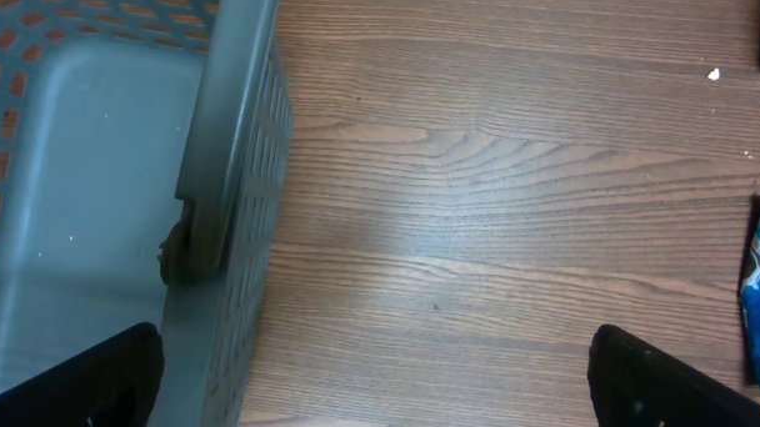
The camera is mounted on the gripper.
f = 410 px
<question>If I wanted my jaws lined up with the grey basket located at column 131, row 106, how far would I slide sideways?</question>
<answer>23.1cm left.</answer>
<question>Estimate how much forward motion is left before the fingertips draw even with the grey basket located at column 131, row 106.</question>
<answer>31.7cm.</answer>
